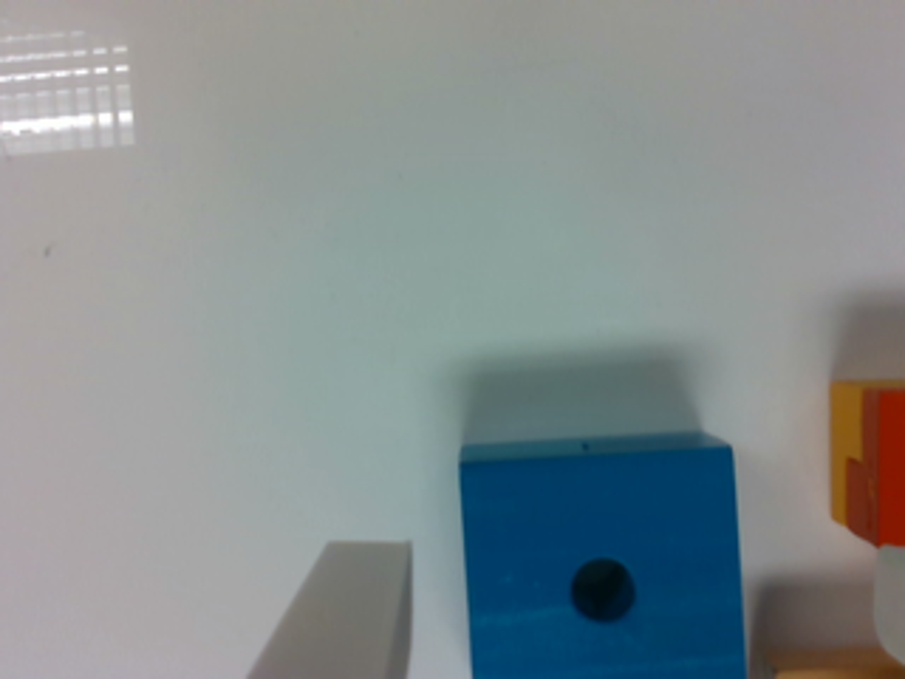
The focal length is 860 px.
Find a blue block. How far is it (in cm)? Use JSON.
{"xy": [646, 502], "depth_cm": 22.0}
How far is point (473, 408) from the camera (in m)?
0.250
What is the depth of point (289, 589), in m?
0.253
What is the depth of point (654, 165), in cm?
24.6
